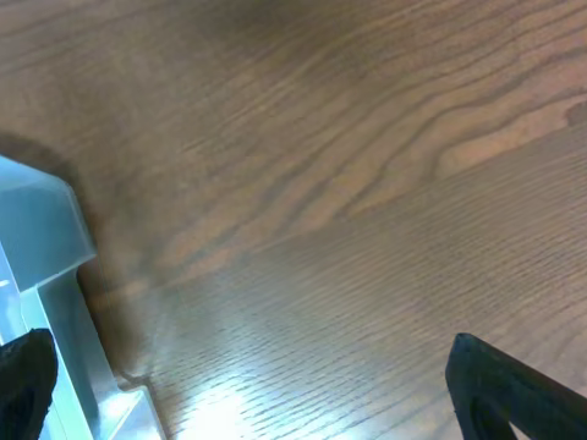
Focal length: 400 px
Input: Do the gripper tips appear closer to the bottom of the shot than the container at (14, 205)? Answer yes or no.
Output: yes
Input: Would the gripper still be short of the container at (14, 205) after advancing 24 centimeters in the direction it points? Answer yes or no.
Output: no
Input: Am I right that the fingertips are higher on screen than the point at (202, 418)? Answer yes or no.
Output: yes
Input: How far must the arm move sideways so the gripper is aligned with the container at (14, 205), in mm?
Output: 113 millimeters to the left
